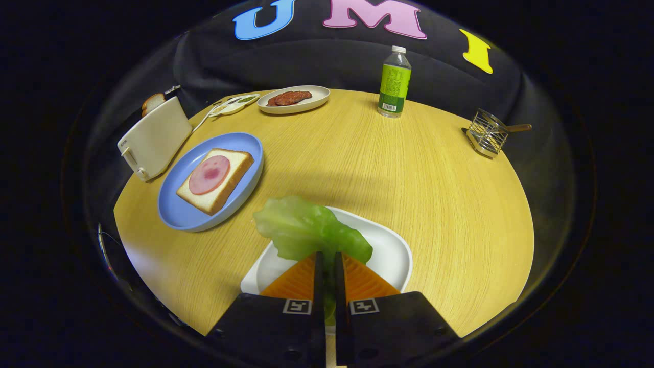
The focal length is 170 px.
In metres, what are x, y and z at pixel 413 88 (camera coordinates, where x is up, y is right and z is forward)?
(0.421, 0.294, 0.441)

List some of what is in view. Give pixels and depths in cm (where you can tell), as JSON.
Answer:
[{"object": "green bottle", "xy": [394, 83], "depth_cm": 25.8}, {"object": "pale green lettuce leaf", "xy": [306, 230], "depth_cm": 14.5}, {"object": "blue plate", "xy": [179, 214]}, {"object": "white tray", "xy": [396, 253], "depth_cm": 15.1}, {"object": "wire rack", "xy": [488, 134]}, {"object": "round wooden table", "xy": [434, 179], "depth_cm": 22.0}]

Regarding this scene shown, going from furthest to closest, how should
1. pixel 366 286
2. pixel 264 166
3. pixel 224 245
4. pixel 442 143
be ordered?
1. pixel 442 143
2. pixel 264 166
3. pixel 224 245
4. pixel 366 286

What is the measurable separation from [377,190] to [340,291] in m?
0.15

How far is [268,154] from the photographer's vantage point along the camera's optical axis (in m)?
0.26

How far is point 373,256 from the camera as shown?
15.4 centimetres

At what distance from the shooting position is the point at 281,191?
0.21 metres

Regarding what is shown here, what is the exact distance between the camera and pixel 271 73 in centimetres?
48.7

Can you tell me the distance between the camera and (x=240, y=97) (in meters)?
0.45

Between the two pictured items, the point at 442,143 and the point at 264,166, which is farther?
the point at 442,143

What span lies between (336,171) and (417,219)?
0.13 meters

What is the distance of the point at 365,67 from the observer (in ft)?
1.36

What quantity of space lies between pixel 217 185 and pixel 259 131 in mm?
182

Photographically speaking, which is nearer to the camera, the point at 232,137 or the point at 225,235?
the point at 225,235

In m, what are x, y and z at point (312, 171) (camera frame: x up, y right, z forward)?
(0.031, -0.026, 0.231)

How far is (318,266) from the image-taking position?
0.12 meters

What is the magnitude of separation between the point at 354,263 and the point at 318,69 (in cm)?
66.8

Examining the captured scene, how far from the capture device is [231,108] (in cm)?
38.6
